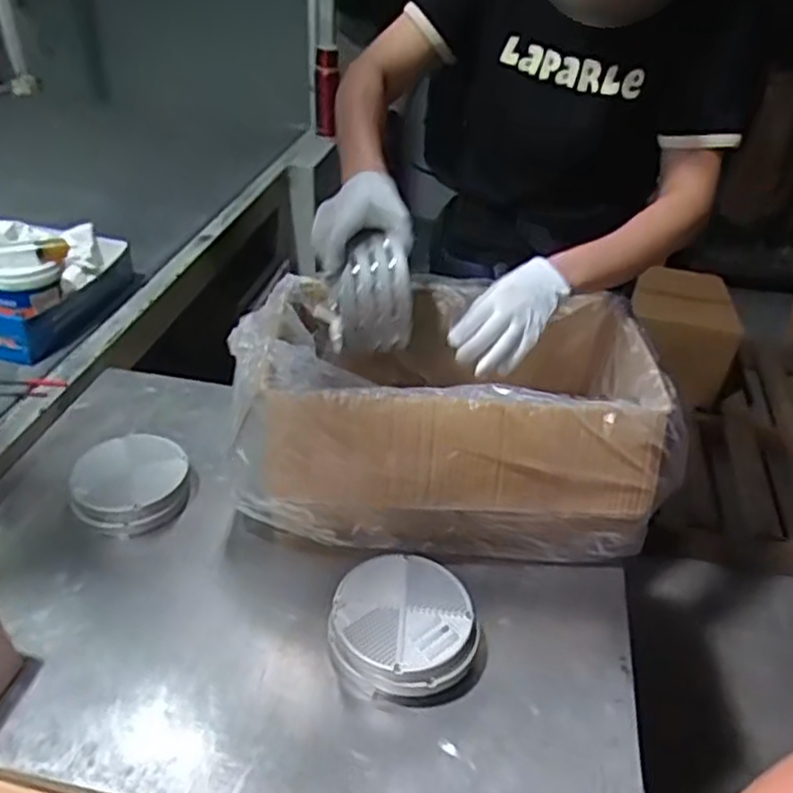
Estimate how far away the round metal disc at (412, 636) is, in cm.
72.5
